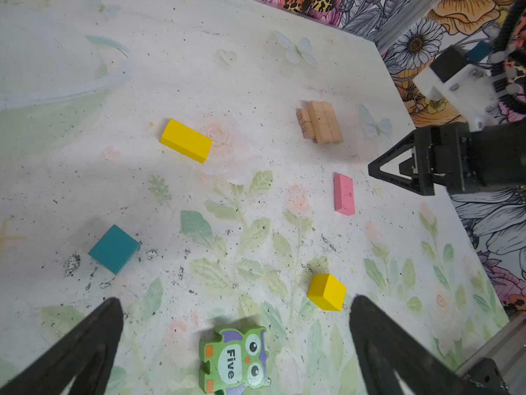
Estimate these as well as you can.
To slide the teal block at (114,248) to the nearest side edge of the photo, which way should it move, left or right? left
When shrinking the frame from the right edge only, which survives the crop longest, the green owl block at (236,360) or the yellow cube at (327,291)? the green owl block
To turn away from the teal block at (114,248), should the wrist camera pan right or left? right
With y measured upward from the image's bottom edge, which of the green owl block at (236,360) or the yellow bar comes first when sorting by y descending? the yellow bar
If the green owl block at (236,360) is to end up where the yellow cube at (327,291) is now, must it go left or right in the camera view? right
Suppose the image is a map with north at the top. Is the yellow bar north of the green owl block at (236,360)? yes
